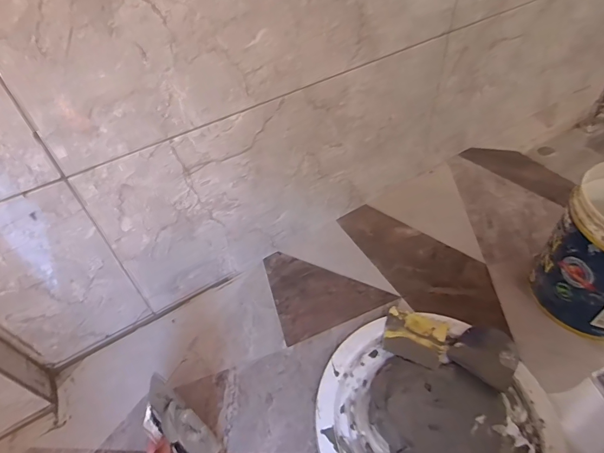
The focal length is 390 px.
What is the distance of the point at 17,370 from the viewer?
50.9 cm

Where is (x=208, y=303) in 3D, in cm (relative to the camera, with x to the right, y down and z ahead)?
(-15.9, 13.1, 65.8)

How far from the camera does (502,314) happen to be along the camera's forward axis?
1.979 feet

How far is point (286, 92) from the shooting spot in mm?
523

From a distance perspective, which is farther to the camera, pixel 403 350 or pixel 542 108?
pixel 542 108

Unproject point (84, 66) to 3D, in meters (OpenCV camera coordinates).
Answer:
(-0.208, -0.153, 0.371)

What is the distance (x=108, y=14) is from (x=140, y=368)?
466mm

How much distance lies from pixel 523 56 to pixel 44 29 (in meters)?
0.840

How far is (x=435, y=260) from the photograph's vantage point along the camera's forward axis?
0.687m

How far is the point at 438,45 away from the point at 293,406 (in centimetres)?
60.5

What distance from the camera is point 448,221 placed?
783mm

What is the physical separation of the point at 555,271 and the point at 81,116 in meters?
0.636

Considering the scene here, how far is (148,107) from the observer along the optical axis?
431 millimetres

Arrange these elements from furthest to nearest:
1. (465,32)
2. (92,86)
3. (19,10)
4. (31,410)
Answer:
(465,32), (31,410), (92,86), (19,10)

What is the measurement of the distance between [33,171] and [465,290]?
620 millimetres

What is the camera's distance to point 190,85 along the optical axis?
0.444 meters

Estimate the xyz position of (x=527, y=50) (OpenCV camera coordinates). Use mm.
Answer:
(461, -360, 794)

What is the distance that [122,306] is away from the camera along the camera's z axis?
59.5 centimetres

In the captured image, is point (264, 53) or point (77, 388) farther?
point (77, 388)

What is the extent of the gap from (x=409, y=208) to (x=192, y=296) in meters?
0.493

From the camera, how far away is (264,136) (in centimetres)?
55.0

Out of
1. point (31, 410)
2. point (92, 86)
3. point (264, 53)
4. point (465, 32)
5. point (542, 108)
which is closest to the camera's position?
point (92, 86)

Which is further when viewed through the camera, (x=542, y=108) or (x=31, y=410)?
(x=542, y=108)
